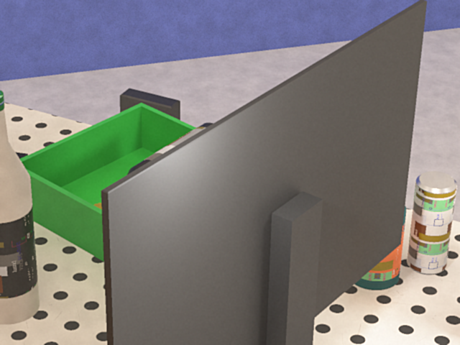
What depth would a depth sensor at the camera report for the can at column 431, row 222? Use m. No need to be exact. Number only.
1.6
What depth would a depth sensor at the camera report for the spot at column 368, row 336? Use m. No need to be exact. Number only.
1.5
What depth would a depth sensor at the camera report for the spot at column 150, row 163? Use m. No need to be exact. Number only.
1.0
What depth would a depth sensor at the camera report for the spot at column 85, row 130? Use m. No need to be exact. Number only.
1.8
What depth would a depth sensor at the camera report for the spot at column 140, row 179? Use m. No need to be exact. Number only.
1.0
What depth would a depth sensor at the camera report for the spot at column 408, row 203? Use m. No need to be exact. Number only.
3.5
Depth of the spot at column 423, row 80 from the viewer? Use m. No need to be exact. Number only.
4.2
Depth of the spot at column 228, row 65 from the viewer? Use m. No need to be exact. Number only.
4.3
